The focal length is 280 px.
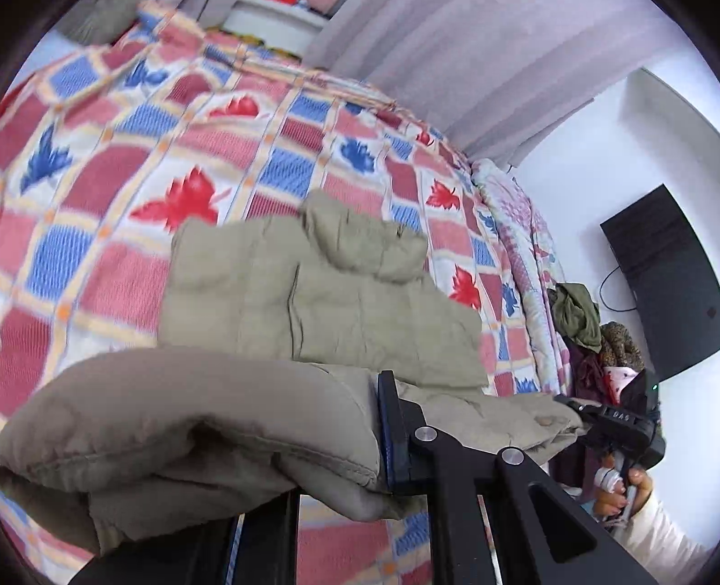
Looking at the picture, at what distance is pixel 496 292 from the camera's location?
691 millimetres

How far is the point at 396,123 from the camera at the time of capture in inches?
31.09

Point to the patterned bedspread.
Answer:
(110, 147)

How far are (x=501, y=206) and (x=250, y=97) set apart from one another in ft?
3.065

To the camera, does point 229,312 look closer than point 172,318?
No

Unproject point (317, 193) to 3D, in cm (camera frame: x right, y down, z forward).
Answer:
(-7.0, -16.2, 43.9)

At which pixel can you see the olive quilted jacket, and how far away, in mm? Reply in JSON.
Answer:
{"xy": [316, 296], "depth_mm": 365}

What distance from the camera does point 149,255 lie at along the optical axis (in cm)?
27.7

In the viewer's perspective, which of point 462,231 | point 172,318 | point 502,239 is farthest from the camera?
point 502,239

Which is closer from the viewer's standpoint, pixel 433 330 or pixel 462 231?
pixel 433 330

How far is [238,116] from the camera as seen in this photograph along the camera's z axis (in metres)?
0.431

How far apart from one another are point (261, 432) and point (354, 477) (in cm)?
3.0

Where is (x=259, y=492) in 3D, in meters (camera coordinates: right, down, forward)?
(-0.028, 0.054, 0.059)

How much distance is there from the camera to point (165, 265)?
289 mm

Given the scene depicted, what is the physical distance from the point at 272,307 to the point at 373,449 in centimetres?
27.2

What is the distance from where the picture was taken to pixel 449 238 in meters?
0.676

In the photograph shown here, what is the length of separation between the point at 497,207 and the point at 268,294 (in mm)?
969

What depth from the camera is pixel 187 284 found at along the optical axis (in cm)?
27.1

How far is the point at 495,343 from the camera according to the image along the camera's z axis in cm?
58.5
